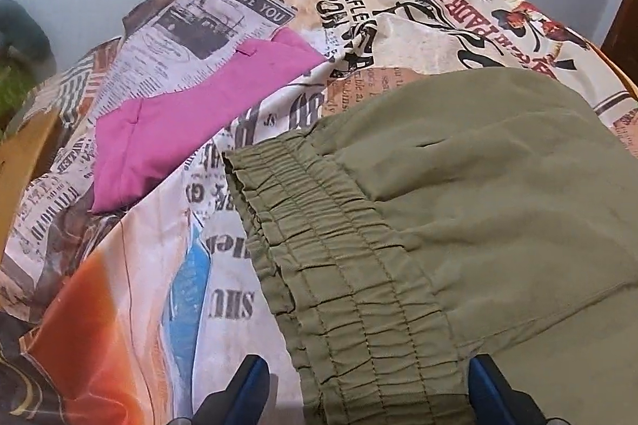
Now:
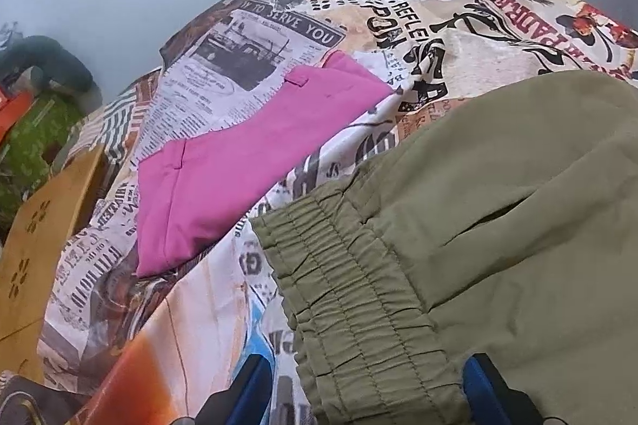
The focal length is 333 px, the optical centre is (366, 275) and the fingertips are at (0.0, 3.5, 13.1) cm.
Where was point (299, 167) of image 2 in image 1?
[242, 116]
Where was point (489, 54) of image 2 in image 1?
[416, 35]
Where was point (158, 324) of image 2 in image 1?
[111, 245]
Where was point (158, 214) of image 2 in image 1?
[115, 159]
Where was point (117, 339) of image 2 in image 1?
[69, 269]
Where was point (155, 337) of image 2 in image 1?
[108, 255]
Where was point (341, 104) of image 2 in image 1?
[282, 70]
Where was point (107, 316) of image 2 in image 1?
[62, 247]
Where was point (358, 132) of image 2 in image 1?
[293, 90]
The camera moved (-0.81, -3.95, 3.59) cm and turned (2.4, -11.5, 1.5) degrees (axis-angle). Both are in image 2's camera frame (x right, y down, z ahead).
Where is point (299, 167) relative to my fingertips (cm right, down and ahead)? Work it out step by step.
Same point in image 1: (242, 116)
Lens distortion: too large to triangulate
Depth ≈ 19.8 cm
Right of the camera ≈ -4.2 cm
Down from the camera ≈ -6.8 cm
Offset = (right, down, depth) - fingertips = (-4.2, -6.8, 19.8) - (0.0, 3.5, 13.1) = (-4.2, -10.3, 6.7) cm
Between the fingers? no
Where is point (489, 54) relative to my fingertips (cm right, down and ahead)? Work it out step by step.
Same point in image 1: (416, 35)
Lens distortion: too large to triangulate
Depth ≈ 21.4 cm
Right of the camera ≈ 10.1 cm
Down from the camera ≈ -18.0 cm
Offset = (right, down, depth) - fingertips = (10.1, -18.0, 21.4) - (0.0, 3.5, 13.1) = (10.1, -21.5, 8.3) cm
Between the fingers? no
